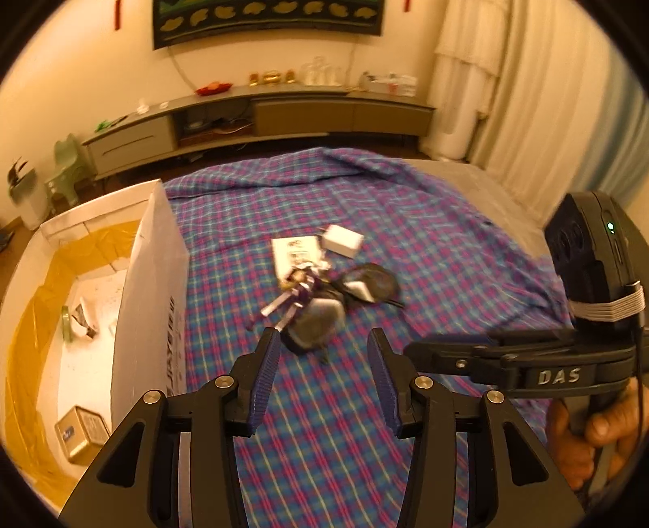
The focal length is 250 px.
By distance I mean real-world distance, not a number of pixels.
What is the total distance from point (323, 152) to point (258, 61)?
4.509 ft

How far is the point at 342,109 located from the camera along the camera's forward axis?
1.211 meters

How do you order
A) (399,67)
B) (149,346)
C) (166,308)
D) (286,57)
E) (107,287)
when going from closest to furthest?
(149,346), (166,308), (107,287), (286,57), (399,67)

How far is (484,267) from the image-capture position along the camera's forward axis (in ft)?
1.022

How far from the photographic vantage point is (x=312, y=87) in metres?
1.169

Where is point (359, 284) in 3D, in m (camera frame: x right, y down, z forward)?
(0.041, 0.017, 0.263)

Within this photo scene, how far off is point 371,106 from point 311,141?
0.456 m

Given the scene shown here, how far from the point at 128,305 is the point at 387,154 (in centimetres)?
167.7

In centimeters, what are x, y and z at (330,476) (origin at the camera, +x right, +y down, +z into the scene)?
(0.8, 17.4, 15.7)

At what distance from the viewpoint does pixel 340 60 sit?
1237 mm

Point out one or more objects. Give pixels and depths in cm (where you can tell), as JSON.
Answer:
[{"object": "small gold tin", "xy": [80, 433]}, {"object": "white foam box", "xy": [157, 308], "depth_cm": 16.9}, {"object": "white charger cube", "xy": [342, 241], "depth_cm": 30.6}, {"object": "long low cabinet", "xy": [260, 118], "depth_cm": 115.4}, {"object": "small white card box", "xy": [294, 250], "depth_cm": 28.2}, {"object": "black glasses", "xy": [344, 296]}]

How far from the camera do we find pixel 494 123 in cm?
124.3

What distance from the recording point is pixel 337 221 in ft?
1.174

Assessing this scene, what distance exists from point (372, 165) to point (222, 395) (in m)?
0.423

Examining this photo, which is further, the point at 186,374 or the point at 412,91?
the point at 412,91

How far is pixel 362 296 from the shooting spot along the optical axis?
25.5 cm

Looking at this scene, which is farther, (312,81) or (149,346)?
(312,81)

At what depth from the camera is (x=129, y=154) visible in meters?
1.040
